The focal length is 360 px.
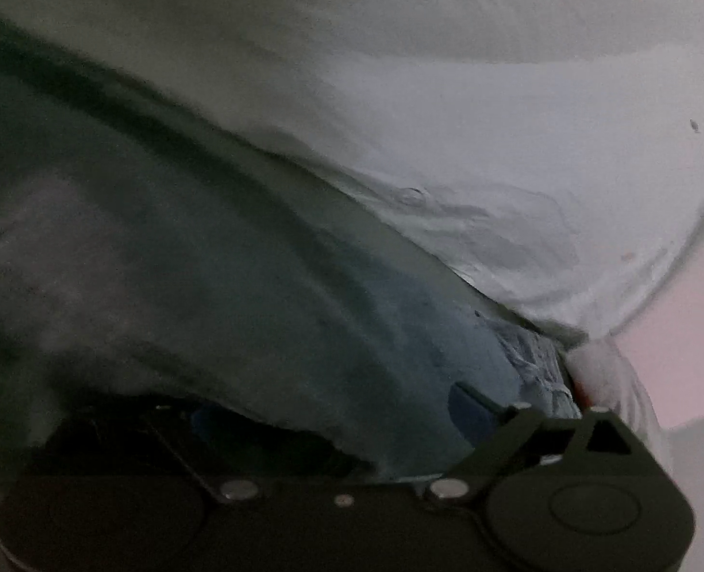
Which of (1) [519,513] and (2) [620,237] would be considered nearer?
(1) [519,513]

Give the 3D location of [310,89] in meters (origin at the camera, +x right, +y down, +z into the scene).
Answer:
(-0.042, -0.203, 0.328)

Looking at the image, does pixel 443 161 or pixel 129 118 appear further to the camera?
pixel 443 161

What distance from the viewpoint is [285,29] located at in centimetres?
27.8

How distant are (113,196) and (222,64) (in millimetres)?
217

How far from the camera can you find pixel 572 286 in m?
0.59

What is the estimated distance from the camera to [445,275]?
0.46m

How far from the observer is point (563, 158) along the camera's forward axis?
0.40 m

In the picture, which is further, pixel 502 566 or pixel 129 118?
pixel 129 118

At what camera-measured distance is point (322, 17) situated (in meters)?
0.28

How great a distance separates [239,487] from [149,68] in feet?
1.28

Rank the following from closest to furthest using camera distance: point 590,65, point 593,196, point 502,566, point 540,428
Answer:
1. point 502,566
2. point 540,428
3. point 590,65
4. point 593,196

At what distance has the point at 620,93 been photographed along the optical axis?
333mm

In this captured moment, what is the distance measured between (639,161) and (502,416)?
1.912 feet

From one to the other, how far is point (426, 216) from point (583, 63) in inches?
11.93

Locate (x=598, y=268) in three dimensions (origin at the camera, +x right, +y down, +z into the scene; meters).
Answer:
(0.477, -0.038, 0.574)

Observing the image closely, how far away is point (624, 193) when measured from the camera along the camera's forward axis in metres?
0.45

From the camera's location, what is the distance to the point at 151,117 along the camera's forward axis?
0.24m

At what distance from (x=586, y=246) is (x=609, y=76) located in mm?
304

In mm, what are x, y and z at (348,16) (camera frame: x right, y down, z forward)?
(-2, -264, 277)

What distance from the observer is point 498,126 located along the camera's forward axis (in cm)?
37.4

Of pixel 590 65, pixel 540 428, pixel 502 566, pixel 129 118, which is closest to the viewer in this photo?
pixel 502 566

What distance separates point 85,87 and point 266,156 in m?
0.19
